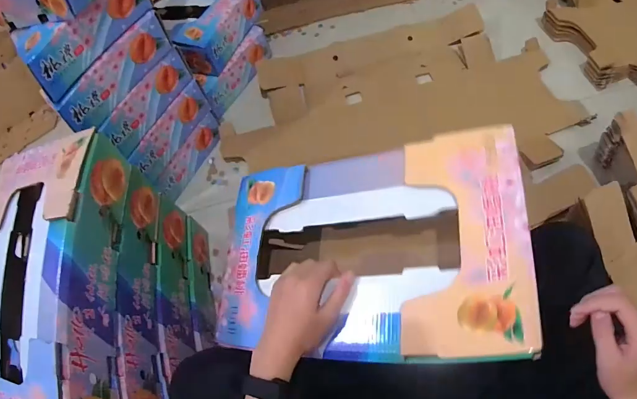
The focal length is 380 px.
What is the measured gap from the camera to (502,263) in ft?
1.06

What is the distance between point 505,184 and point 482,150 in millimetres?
48

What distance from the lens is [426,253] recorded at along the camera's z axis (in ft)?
1.53

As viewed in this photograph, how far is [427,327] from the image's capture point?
0.34 metres

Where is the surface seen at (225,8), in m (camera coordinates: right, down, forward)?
(-0.249, -0.441, 0.821)

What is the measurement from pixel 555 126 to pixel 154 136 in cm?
87.3

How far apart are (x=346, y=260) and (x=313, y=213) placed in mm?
98

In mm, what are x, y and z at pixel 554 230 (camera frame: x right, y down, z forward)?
(412, 65, 581)

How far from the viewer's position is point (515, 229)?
33.2 centimetres

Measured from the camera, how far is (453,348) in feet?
1.03

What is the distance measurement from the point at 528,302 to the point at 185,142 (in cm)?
73.8

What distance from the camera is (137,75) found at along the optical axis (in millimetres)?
627

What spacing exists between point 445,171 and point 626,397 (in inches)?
12.11

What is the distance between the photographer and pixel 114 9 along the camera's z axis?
1.694 ft

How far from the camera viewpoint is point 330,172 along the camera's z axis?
19.22 inches

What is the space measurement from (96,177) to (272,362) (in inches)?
11.90

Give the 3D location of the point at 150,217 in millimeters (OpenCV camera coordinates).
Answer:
(-274, 35, 572)

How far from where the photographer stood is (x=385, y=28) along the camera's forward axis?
36.83 inches
